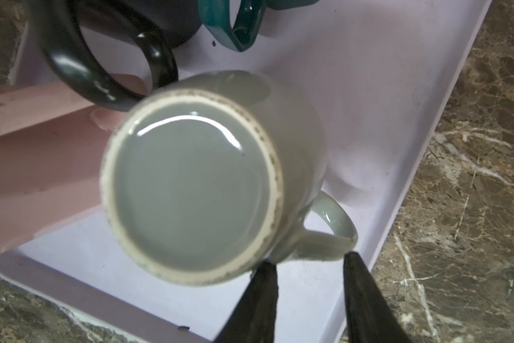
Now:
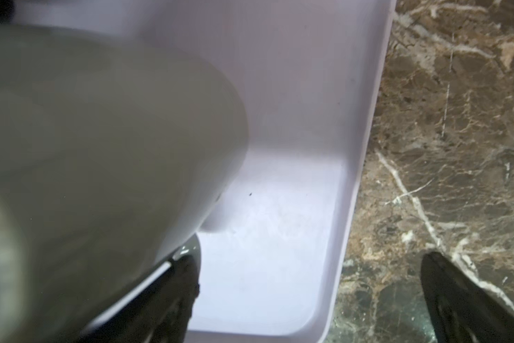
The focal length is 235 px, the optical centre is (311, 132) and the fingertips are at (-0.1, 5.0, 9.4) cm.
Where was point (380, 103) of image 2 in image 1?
[407, 196]
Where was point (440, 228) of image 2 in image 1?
[438, 319]
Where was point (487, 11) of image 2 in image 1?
[512, 147]
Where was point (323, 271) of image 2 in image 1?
[326, 324]
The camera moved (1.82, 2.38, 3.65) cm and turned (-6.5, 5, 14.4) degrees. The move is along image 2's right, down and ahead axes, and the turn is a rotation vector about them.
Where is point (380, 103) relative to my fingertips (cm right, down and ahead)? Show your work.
In image 1: (407, 196)
Lens distortion: small, but non-square pixels can throw off triangulation
Estimated depth ≈ 14.1 cm
Right of the camera = (x - centre x) * depth / focal length = (380 - 311) * 14.1 / 235 = 4.1 cm
Down from the camera = (y - centre y) * depth / focal length = (103 - 132) * 14.1 / 235 = -1.7 cm
From the fingertips = (right, down, depth) - fingertips = (4.1, -1.7, 14.1) - (-0.1, 5.0, 9.4) = (4.2, -6.7, 4.7) cm
Between the fingers? no
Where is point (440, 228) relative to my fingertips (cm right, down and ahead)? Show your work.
In image 1: (438, 319)
Lens distortion: small, but non-square pixels can throw off triangulation
Estimated depth ≈ 16.0 cm
Right of the camera ≈ 8.8 cm
Down from the camera ≈ 6.1 cm
From the fingertips = (right, down, depth) - fingertips = (8.8, 6.1, 16.0) - (-0.1, 5.0, 9.4) = (8.9, 1.1, 6.6) cm
Between the fingers? no
